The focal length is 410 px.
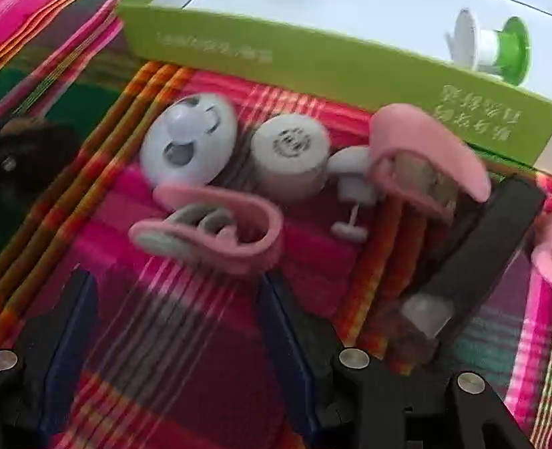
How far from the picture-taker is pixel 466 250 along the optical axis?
0.11m

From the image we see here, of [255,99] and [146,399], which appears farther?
[255,99]

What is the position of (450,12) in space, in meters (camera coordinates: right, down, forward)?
(0.110, -0.117, 0.204)

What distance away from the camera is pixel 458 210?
129 millimetres

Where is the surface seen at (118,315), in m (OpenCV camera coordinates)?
(-0.052, 0.032, 0.129)

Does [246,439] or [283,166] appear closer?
[246,439]

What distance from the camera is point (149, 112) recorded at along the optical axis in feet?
0.58

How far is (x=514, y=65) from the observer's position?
0.15 metres

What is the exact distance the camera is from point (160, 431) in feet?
0.36

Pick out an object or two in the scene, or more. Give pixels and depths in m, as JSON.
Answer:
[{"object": "pink clip", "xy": [210, 230], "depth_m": 0.129}, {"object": "dark bar", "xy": [476, 250], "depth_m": 0.109}]

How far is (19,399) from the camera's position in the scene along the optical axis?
63 millimetres

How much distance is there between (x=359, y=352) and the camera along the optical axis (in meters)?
0.09

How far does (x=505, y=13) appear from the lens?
0.669 ft

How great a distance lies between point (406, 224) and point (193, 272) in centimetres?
7.6

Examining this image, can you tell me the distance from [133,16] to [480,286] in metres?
0.18

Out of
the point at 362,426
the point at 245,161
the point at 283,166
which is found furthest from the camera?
the point at 245,161

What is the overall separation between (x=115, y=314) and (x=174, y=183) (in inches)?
1.97

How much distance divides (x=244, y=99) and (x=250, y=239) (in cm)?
7.3
